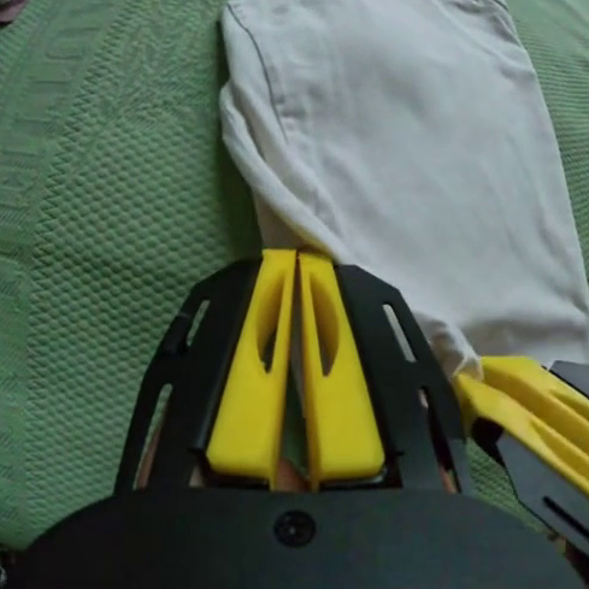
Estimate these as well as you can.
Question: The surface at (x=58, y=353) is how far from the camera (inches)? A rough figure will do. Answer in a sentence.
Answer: The camera is separated from the surface at (x=58, y=353) by 7 inches.

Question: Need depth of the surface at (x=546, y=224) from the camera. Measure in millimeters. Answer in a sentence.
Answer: Looking through the camera, the surface at (x=546, y=224) is about 215 millimeters away.

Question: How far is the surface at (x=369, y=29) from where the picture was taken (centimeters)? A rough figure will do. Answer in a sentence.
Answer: The surface at (x=369, y=29) lies at roughly 19 centimeters from the camera.

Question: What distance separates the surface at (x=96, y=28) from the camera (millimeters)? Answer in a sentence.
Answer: The camera is separated from the surface at (x=96, y=28) by 177 millimeters.

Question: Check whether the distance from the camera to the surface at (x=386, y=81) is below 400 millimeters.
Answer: yes

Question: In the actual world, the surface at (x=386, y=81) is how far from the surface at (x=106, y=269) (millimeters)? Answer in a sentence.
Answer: The direct distance between the surface at (x=386, y=81) and the surface at (x=106, y=269) works out to 211 millimeters.

